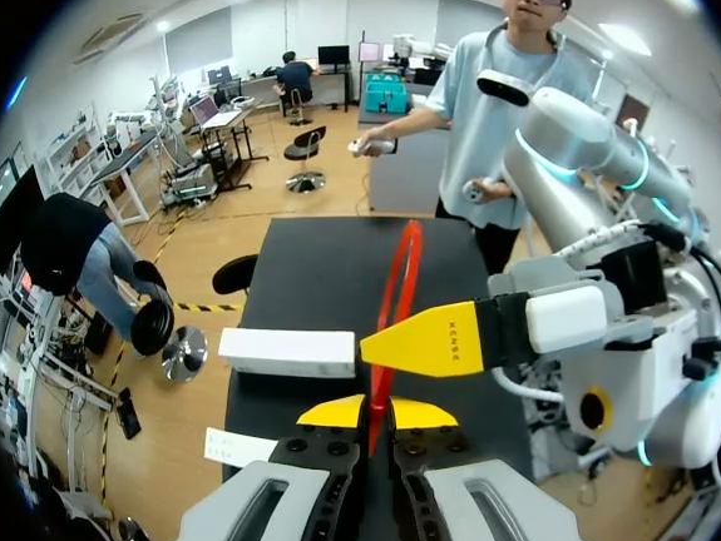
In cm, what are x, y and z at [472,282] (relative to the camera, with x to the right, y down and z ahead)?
(31.8, 3.2, 71.5)

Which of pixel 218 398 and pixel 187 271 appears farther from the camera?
pixel 187 271

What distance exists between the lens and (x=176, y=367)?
127.4cm

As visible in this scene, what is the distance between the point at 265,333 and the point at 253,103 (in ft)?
8.296

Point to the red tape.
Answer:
(408, 232)

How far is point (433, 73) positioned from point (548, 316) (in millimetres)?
3801

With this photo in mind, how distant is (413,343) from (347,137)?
3538mm

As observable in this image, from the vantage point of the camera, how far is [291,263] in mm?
759

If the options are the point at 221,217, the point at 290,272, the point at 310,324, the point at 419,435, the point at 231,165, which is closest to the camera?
the point at 419,435

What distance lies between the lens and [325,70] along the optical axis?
11.406 ft

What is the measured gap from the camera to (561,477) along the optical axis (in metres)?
0.776

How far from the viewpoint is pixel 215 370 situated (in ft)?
4.280

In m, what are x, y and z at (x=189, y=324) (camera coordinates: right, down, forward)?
(-1.140, 0.340, 1.478)

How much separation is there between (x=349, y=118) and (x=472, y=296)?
12.764ft

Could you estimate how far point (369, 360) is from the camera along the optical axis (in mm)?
105

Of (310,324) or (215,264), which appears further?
(215,264)

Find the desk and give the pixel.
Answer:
(307, 269)

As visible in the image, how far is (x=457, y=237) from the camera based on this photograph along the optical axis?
32.63 inches

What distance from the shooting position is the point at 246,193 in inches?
94.26
